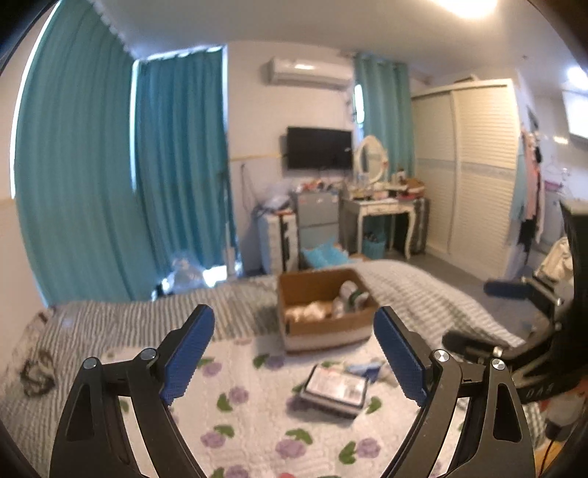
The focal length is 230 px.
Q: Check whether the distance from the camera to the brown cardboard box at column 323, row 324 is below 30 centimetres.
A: no
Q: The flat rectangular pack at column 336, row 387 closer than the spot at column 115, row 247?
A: yes
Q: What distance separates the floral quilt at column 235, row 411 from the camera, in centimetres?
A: Depth: 34.6 centimetres.
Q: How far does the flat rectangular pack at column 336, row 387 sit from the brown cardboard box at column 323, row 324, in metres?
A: Roughly 0.138 metres in a straight line.
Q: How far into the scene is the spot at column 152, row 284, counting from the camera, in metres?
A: Roughly 1.882 metres from the viewpoint.
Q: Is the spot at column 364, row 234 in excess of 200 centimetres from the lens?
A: yes
